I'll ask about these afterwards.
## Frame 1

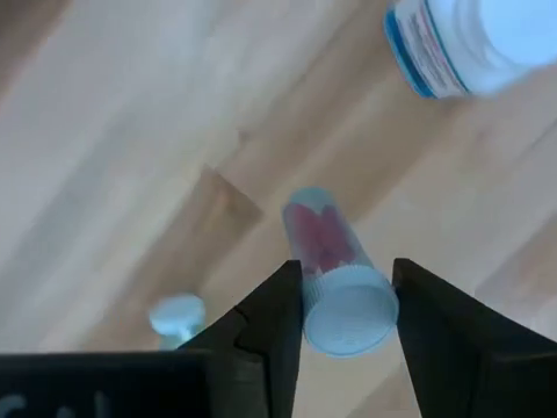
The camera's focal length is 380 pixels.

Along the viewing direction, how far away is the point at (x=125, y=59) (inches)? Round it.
7in

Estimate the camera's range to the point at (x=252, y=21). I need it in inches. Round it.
7in

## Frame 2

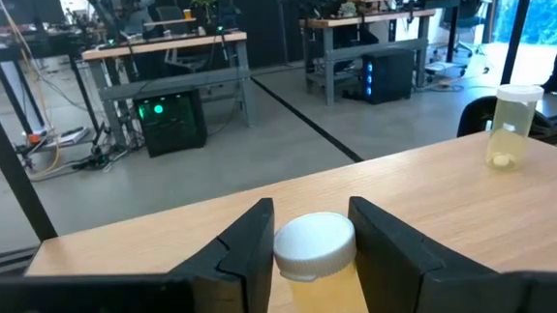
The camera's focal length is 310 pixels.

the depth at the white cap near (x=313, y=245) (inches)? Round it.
4in

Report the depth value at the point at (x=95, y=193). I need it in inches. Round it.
84in

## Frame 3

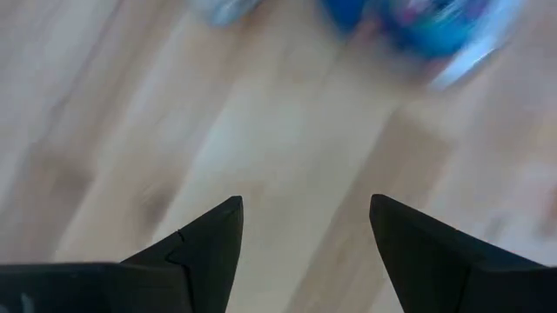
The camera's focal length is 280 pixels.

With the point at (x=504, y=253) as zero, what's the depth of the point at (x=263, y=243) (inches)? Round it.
4in

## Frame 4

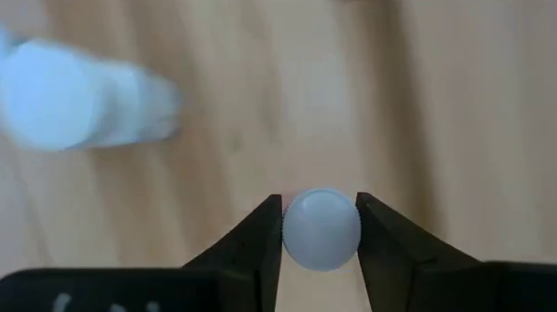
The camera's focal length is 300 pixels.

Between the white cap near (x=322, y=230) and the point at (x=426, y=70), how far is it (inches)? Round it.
5in

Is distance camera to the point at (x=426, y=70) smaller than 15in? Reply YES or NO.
YES

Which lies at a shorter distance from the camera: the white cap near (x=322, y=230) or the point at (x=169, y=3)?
The white cap near (x=322, y=230)

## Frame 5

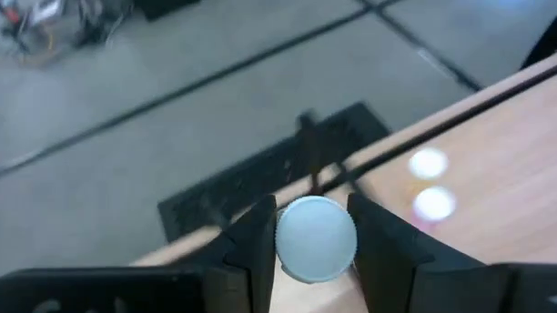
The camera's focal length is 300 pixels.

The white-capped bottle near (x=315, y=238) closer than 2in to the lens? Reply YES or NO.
NO

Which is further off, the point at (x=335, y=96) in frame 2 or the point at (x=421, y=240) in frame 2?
The point at (x=335, y=96) in frame 2

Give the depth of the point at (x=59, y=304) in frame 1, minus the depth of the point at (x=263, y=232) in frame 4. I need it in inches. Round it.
5in

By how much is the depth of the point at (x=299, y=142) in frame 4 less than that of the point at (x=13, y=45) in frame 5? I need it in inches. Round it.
86in

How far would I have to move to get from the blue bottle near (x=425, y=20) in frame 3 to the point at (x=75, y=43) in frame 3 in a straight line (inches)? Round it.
8in

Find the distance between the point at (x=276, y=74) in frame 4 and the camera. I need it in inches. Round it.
8in

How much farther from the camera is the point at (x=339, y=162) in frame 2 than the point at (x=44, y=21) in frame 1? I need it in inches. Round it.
79in

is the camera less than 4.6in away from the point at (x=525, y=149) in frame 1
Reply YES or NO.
NO

